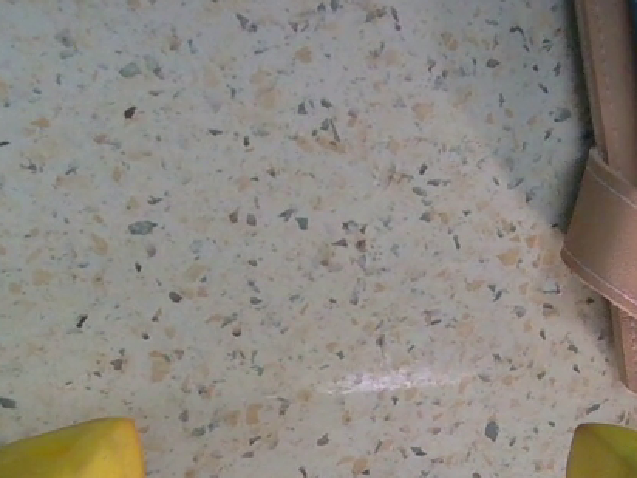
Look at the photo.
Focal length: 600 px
| the counter at (237, 174) observed depth | 11.2cm |
| the card holder at (611, 96) camera distance | 12.6cm |
| point (571, 115) distance to camera | 13.0cm |
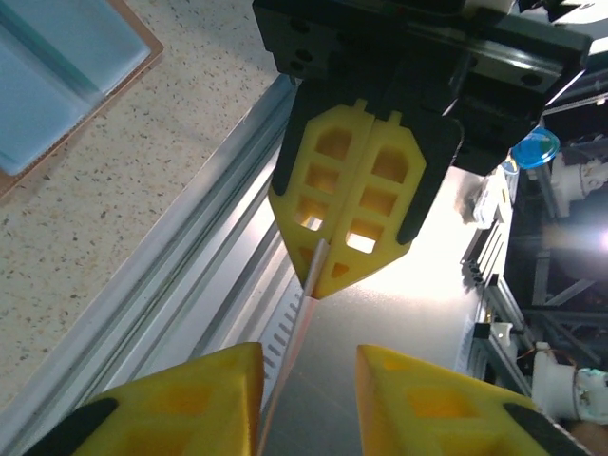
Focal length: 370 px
| the card holder at (47, 76) observed depth | 21.5cm |
| point (384, 362) camera distance | 7.8cm |
| point (590, 87) distance to camera | 59.0cm |
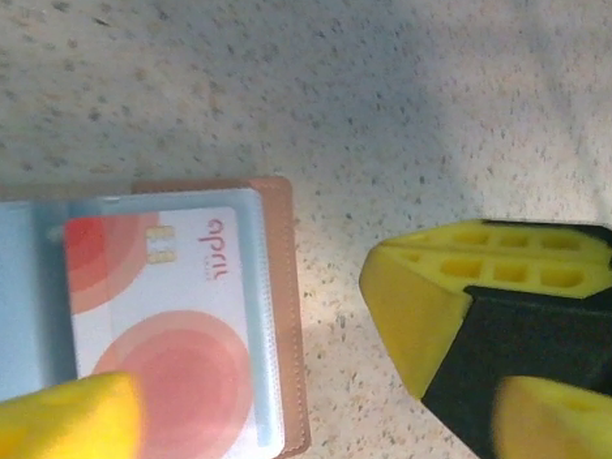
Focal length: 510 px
| point (51, 77) observed depth | 15.4cm |
| point (183, 436) camera distance | 16.1cm |
| point (463, 391) distance to camera | 12.7cm |
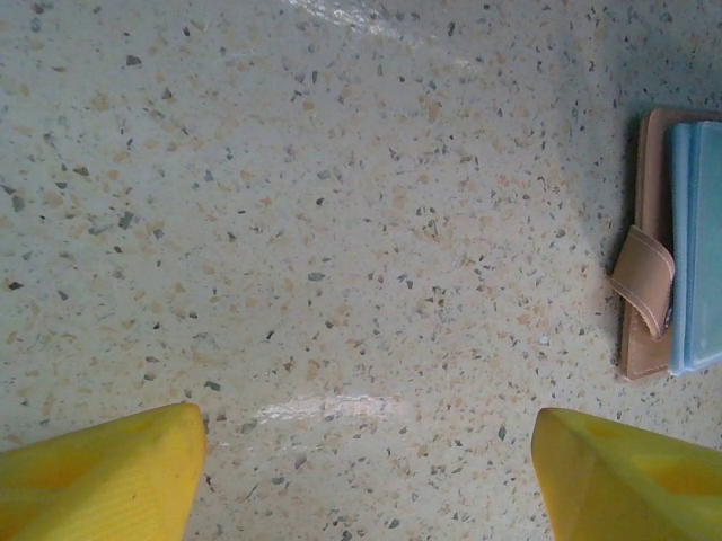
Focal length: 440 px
| the worktop at (339, 225) observed depth | 12.0cm |
| point (572, 180) camera distance | 15.4cm |
| point (612, 71) distance to camera | 15.6cm |
